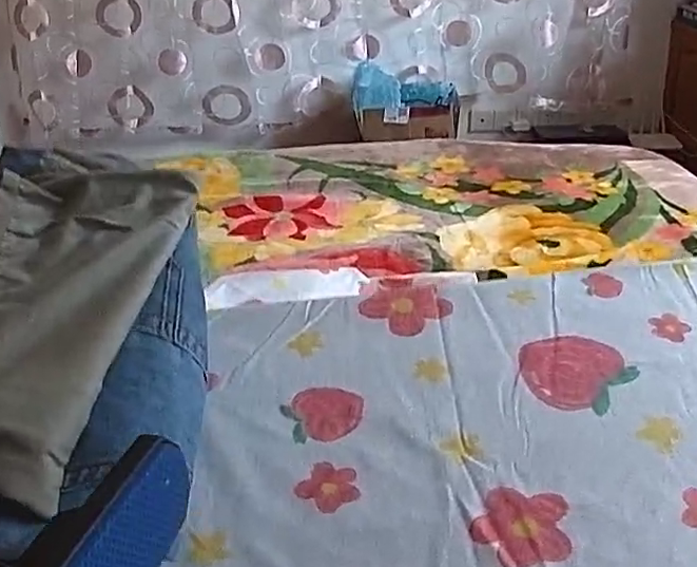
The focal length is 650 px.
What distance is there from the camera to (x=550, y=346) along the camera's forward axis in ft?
1.405

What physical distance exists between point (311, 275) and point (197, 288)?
0.526m

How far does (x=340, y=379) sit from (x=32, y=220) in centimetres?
21.6

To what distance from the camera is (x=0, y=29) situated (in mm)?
1877

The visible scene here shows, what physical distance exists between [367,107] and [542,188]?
837mm

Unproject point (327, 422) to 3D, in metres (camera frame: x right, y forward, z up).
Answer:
(-0.014, 0.383, -0.083)

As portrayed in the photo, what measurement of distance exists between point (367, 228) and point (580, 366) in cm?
79.7

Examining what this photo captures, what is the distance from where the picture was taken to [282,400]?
1.319 ft

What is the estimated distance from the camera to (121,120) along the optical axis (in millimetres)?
2087

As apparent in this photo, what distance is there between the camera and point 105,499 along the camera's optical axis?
93 mm

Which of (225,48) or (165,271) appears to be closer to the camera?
(165,271)

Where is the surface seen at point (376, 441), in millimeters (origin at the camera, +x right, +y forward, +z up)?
(15, 367, -91)

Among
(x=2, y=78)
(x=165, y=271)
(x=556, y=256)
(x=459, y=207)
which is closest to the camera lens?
(x=165, y=271)

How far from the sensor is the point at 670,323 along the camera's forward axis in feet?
1.447

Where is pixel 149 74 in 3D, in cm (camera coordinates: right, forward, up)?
(-67.8, 201.5, 67.5)

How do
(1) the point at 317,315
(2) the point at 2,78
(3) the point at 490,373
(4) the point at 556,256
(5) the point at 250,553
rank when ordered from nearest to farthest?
1. (5) the point at 250,553
2. (3) the point at 490,373
3. (1) the point at 317,315
4. (4) the point at 556,256
5. (2) the point at 2,78

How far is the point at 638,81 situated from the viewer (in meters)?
2.064

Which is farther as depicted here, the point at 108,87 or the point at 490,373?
the point at 108,87

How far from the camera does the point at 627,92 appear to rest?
2081mm

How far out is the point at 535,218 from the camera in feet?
3.912

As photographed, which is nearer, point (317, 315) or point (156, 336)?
point (156, 336)

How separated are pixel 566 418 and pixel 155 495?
1.034 ft

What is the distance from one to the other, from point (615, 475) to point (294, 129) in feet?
6.375
